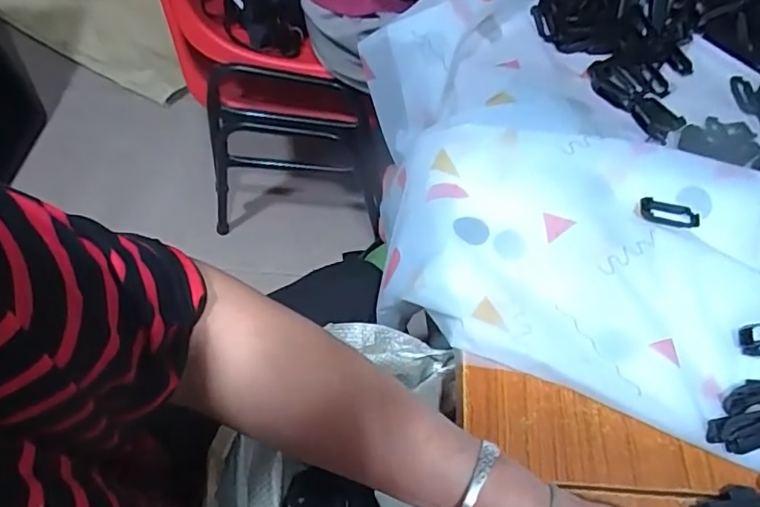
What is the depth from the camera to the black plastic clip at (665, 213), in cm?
47.8
